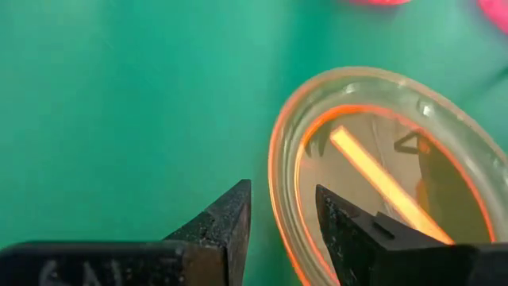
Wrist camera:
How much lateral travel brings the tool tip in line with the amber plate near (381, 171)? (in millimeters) Right by 65 millimeters
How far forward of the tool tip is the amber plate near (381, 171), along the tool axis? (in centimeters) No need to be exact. 4 centimeters
